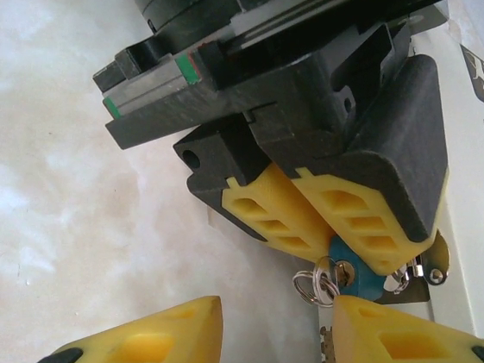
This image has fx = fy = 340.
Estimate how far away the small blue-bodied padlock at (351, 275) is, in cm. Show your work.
True size ≈ 2.3 cm
Edge pixels: (328, 256), (378, 298)
Apparent size = √((378 - 328)² + (298 - 256)²) = 65 px
Distance = focal length · true size / apparent size = 340 · 2.3 / 65 = 12.0 cm
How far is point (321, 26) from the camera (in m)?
0.071
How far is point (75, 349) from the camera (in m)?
0.064
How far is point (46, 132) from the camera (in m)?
0.158
